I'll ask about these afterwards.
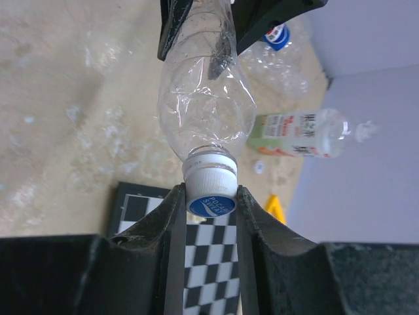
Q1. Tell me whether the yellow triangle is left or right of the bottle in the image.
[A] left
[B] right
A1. [B]

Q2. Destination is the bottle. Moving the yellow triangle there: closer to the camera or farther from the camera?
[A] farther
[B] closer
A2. [B]

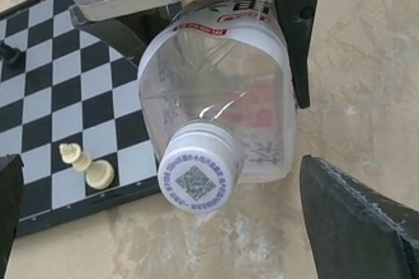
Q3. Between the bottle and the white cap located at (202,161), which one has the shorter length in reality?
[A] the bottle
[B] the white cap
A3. [B]

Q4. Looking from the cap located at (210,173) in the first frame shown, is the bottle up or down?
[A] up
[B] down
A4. [A]

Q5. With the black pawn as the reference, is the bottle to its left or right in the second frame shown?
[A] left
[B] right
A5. [B]

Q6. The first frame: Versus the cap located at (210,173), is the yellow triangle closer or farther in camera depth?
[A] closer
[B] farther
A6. [B]

